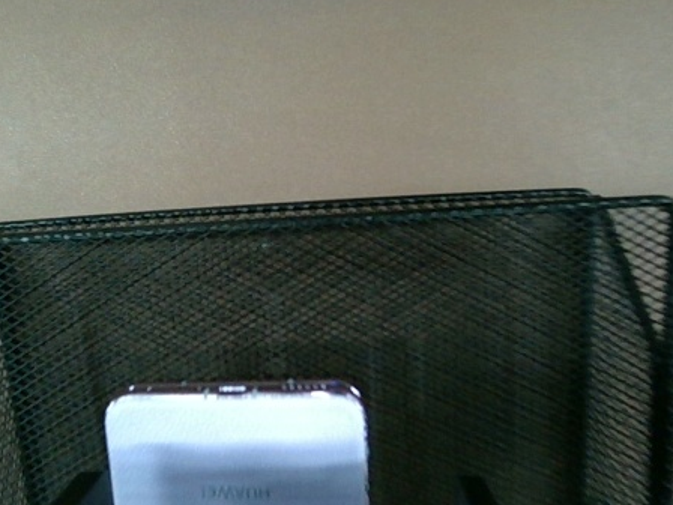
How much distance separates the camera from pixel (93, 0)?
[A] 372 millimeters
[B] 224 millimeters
B
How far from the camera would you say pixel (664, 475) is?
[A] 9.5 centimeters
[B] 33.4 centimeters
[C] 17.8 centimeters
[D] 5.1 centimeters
C
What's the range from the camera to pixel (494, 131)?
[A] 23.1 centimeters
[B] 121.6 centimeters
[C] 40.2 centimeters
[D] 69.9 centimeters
A
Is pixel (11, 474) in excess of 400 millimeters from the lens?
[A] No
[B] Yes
A
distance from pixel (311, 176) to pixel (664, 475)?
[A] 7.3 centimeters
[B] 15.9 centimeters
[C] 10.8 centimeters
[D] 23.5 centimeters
B
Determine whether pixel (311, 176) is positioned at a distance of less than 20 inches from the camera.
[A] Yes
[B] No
A
